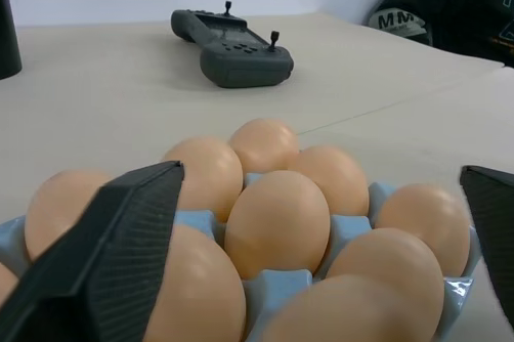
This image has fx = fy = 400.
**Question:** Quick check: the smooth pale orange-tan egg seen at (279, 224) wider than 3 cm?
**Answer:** yes

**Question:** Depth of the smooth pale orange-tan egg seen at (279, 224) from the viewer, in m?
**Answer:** 0.151

